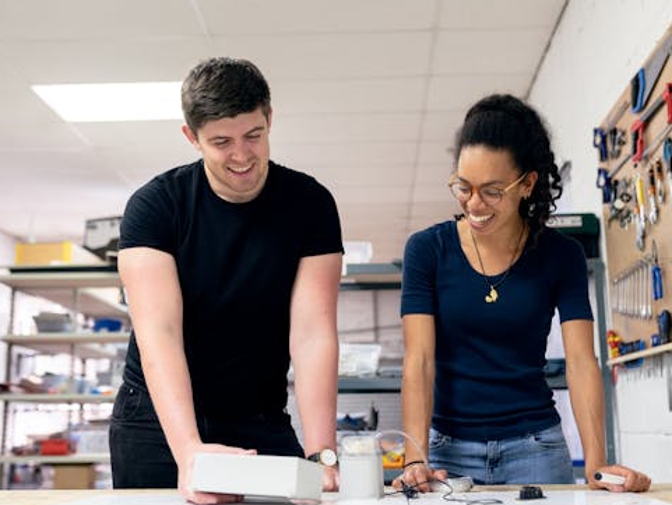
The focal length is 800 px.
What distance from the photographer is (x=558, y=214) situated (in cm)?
250

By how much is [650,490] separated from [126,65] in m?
3.15

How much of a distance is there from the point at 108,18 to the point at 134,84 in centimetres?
71

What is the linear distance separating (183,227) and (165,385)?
284 millimetres

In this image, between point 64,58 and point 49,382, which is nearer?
point 64,58

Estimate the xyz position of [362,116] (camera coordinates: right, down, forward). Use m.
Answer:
(0.14, -0.74, 4.33)

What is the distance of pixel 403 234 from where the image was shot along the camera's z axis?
698 cm

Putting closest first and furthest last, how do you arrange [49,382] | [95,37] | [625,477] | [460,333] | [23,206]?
[625,477] < [460,333] < [95,37] < [49,382] < [23,206]

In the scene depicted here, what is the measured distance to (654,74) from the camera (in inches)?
74.3

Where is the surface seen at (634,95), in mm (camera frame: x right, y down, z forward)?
(768, -402, 2021)

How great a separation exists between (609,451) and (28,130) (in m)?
3.55

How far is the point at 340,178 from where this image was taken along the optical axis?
5.43 metres

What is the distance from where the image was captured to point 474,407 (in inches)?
55.0

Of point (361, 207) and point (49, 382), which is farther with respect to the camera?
point (361, 207)

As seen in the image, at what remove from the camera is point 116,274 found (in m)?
4.08

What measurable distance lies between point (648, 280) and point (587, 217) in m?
0.55

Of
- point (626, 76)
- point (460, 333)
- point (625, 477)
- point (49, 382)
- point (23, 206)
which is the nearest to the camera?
point (625, 477)

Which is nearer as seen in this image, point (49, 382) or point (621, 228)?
point (621, 228)

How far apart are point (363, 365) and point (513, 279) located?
1401 mm

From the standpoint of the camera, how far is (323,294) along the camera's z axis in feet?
4.57

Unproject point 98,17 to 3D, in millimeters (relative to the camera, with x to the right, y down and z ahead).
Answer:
(-951, -941, 3217)

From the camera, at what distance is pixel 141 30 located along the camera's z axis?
3.34 m

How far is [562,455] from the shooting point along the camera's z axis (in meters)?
1.39
